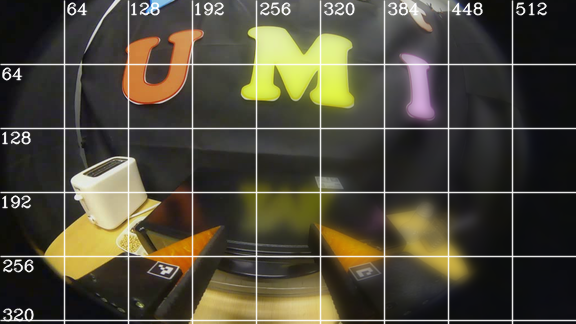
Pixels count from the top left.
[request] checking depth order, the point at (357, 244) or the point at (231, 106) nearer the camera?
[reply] The point at (357, 244).
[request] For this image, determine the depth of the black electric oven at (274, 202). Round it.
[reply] ~0.22 meters.
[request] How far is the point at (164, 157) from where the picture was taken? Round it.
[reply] ~0.44 meters.
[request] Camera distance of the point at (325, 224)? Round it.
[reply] ~0.19 meters.
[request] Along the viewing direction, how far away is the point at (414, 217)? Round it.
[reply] ~0.26 meters.
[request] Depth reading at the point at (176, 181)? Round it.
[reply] ~0.47 meters.
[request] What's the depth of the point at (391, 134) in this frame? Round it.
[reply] ~0.50 meters.
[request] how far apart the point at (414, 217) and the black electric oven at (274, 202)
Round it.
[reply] ~0.27 meters.
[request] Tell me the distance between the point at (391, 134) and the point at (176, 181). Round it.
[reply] ~0.70 meters.
